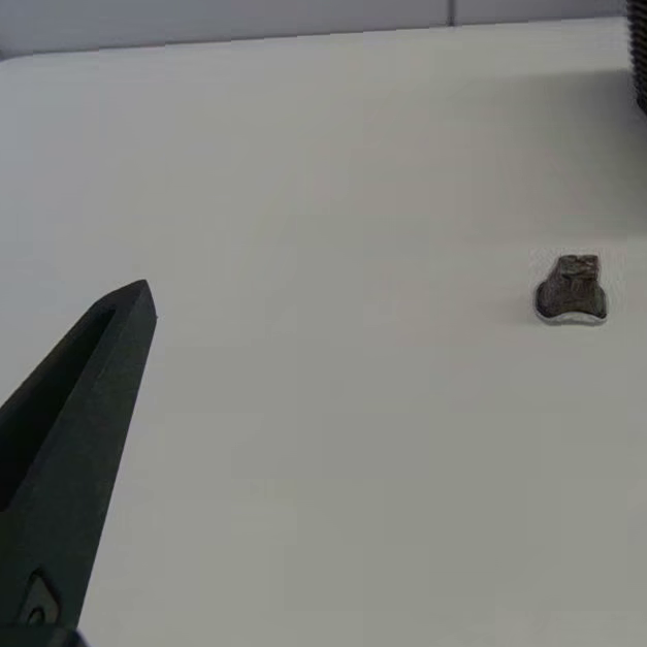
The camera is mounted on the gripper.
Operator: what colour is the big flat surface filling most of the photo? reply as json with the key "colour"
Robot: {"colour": "white"}
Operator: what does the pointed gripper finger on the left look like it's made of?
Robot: it looks like it's made of hard plastic.
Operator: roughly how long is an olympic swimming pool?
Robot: an olympic swimming pool is 50 metres long.
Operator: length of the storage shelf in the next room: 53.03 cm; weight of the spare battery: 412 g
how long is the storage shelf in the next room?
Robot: 53.03 cm
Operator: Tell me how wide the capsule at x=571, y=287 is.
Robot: 0.031 m
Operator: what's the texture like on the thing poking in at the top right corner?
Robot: it has a ridged surface with lots of fine, closely spaced lines.
